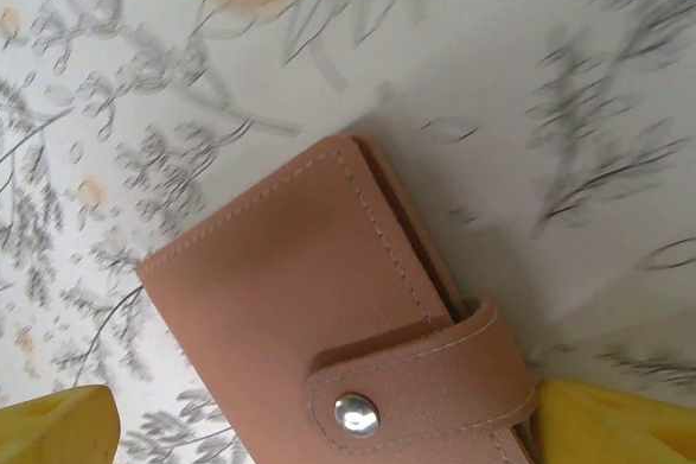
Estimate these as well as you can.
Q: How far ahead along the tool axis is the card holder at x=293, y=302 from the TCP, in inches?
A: Something like 0.5 inches.
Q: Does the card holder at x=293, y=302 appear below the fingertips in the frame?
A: No.
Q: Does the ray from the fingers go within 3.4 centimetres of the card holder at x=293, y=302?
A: yes
